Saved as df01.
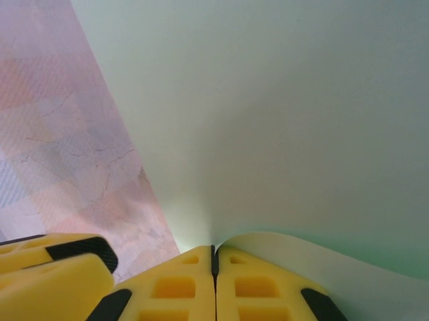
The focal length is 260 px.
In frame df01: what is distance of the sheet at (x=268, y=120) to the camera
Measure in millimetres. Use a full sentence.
Seen from the camera, the sheet at (x=268, y=120) lies at a depth of 60mm.

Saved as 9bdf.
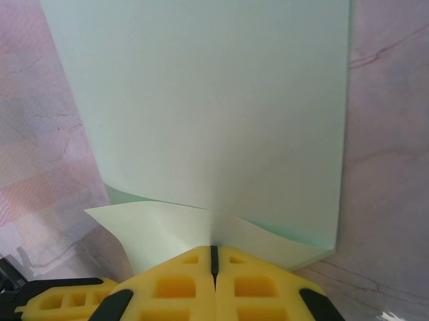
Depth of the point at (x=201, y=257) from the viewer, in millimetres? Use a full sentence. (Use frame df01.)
From the lens, the point at (x=201, y=257) is about 80mm away.

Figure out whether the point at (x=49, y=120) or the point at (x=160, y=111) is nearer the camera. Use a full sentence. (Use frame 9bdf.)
Measured from the camera, the closer of the point at (x=160, y=111) and the point at (x=49, y=120) is the point at (x=160, y=111).

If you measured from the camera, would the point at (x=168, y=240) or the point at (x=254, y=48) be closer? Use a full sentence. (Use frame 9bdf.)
Between the point at (x=168, y=240) and the point at (x=254, y=48), the one closer to the camera is the point at (x=254, y=48).

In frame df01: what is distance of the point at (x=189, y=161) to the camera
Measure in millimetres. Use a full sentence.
Seen from the camera, the point at (x=189, y=161) lies at a depth of 81mm.

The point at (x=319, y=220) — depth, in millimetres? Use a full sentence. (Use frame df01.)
The photo places the point at (x=319, y=220) at a depth of 63mm.

